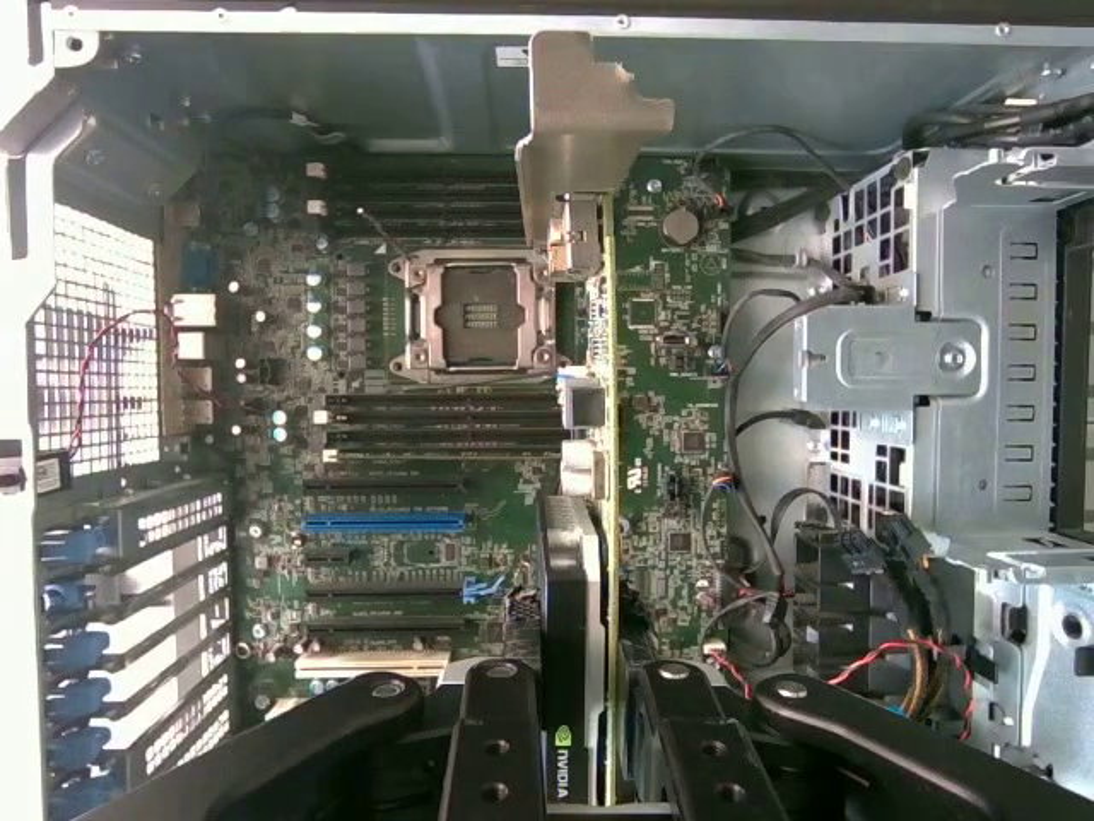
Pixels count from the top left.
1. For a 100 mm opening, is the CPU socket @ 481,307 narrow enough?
Yes
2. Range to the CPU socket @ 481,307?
The depth is 0.379 m.
